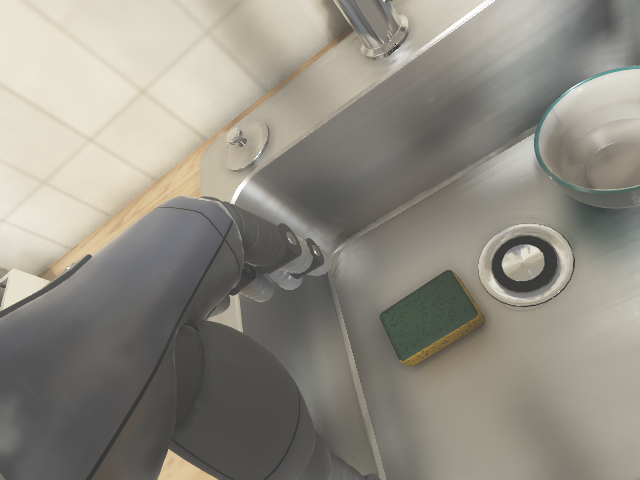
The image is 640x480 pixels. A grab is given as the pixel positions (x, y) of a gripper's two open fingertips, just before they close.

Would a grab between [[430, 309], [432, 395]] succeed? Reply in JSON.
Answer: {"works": false, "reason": "finger_hits_object"}

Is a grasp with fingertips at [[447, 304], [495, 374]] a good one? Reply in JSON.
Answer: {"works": false, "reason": "finger_hits_object"}

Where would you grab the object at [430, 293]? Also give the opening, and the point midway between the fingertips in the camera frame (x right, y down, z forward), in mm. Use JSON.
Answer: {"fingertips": [[416, 287], [454, 355]], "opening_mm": 88, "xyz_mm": [121, 85, 475]}

